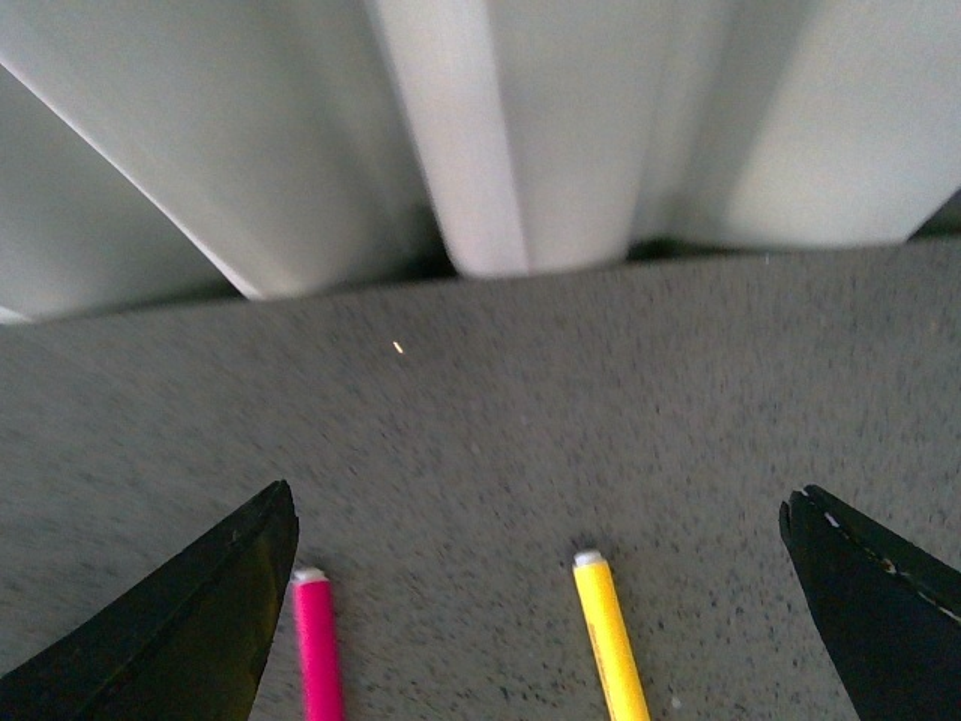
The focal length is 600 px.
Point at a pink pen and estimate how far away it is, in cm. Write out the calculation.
Position in the image: (319, 646)
Edges: (298, 646), (337, 642)
Apparent size = √((337 - 298)² + (646 - 642)²) = 39 px
Real size ≈ 1.8 cm
Depth = focal length · real size / apparent size = 600 · 1.8 / 39 = 27.7 cm
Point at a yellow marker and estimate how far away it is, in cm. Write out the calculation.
Position in the image: (607, 640)
Edges: (591, 643), (627, 633)
Apparent size = √((627 - 591)² + (643 - 633)²) = 37 px
Real size ≈ 1.6 cm
Depth = focal length · real size / apparent size = 600 · 1.6 / 37 = 25.9 cm
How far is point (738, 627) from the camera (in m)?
0.256
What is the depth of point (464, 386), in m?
0.317
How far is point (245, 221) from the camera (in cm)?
28.0
